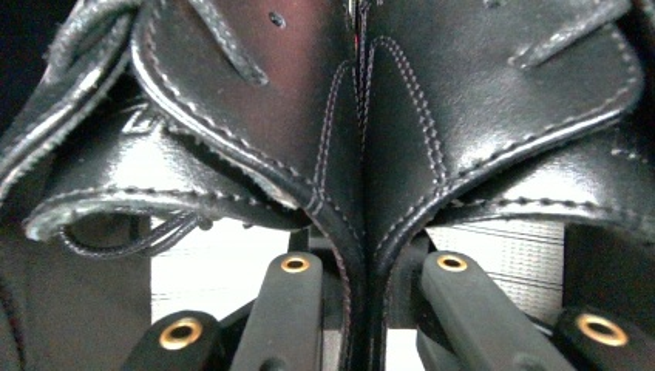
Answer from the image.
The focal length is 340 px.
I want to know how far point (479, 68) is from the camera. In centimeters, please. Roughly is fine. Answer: Roughly 7 centimeters
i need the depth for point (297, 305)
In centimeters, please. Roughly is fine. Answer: Roughly 6 centimeters
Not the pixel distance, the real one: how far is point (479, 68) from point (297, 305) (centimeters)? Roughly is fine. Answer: Roughly 6 centimeters
